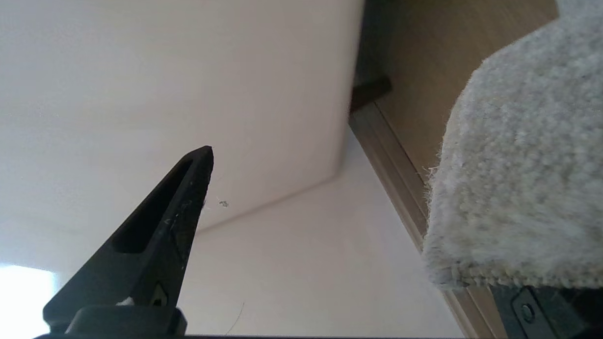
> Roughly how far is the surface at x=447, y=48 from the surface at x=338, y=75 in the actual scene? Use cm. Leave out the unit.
19.4
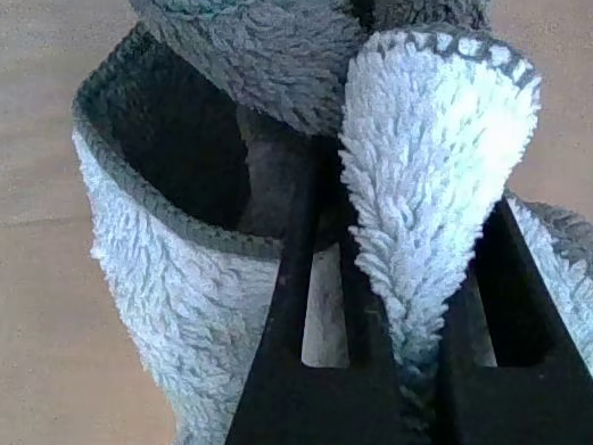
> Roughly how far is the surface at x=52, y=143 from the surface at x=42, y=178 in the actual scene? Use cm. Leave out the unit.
1.1
